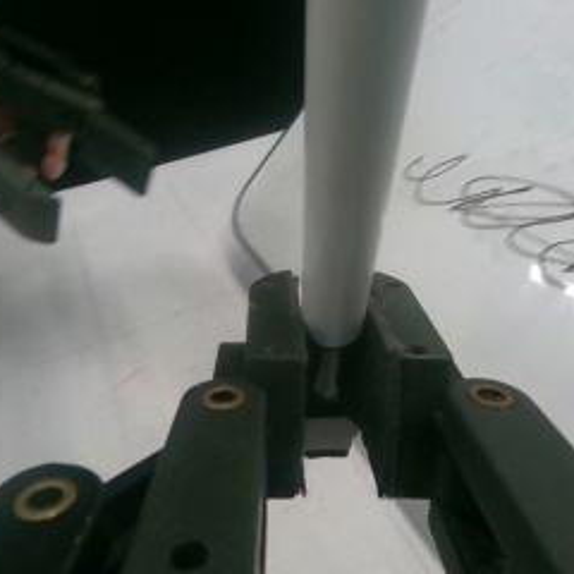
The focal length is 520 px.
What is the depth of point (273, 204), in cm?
32.9
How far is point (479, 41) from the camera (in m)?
0.259
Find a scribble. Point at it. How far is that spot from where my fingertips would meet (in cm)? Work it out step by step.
Where the fingertips would meet: pixel (319, 316), depth ≈ 11.2 cm
Scribble: pixel (510, 204), depth ≈ 21.1 cm
Forward = object depth - fingertip depth = 21.1 - 11.2 = 9.9 cm
Right of the fingertips ≈ 8.5 cm
Down from the fingertips ≈ -4.0 cm
Straight-line distance = √(forward² + right² + down²) = √(9.9² + 8.5² + (-4.0)²) = 13.6 cm
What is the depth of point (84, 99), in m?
0.244
